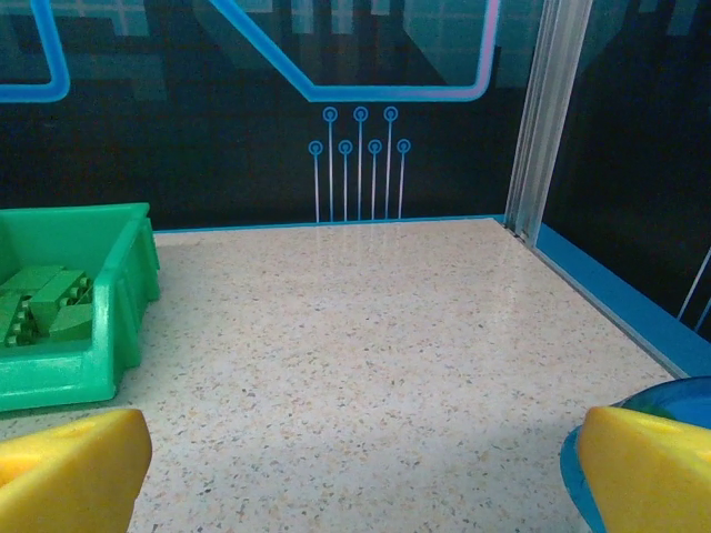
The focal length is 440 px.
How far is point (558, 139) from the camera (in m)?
0.526
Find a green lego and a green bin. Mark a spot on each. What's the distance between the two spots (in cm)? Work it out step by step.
Green lego: pixel (64, 289), depth ≈ 32.9 cm
Green bin: pixel (87, 250), depth ≈ 36.5 cm
Difference across the image ≈ 3.2 cm
Depth difference = 36.5 - 32.9 = 3.6 cm
Total distance = √(difference across the image² + depth difference²) = √(3.2² + 3.6²) = 4.8 cm
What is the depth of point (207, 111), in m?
0.490
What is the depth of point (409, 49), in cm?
49.2
